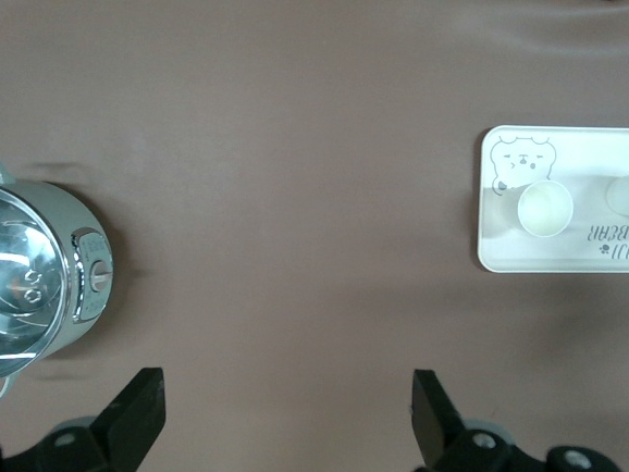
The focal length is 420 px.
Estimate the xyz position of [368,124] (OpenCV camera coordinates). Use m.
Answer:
(0.080, -0.167, 0.628)

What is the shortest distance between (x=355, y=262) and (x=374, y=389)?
0.668 feet

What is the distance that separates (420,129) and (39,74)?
56.2cm

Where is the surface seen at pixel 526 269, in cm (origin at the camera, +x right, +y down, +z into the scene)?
(32.7, 5.1, 64.9)

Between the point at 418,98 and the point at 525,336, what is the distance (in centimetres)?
40.7

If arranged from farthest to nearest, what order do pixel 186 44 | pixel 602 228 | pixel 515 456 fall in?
1. pixel 602 228
2. pixel 186 44
3. pixel 515 456

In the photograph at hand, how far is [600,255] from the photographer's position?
2.153 ft

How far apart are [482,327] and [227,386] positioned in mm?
406

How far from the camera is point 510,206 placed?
64.0 centimetres

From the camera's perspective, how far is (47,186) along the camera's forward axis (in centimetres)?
57.1

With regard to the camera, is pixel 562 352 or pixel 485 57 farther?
pixel 562 352

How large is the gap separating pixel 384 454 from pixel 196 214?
477 mm

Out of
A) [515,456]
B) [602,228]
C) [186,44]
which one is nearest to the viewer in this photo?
[515,456]

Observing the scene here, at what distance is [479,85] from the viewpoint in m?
0.630

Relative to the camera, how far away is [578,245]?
0.653 m

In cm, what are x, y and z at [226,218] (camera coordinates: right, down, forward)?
(-13.1, -2.7, 63.0)

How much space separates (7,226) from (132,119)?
21.8 centimetres

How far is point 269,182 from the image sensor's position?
0.628 meters

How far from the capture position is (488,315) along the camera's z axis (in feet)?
2.159

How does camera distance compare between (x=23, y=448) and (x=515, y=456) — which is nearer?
(x=515, y=456)

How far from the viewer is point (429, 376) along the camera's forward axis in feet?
0.477

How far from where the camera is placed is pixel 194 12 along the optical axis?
605 mm

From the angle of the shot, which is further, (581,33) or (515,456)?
(581,33)
